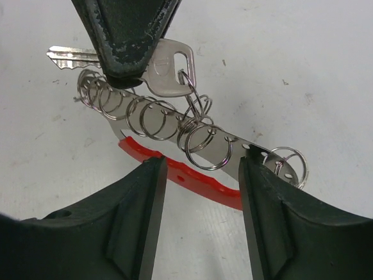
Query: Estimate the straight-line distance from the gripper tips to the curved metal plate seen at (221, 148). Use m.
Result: about 0.014m
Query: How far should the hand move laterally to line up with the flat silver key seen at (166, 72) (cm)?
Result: 1.3cm left
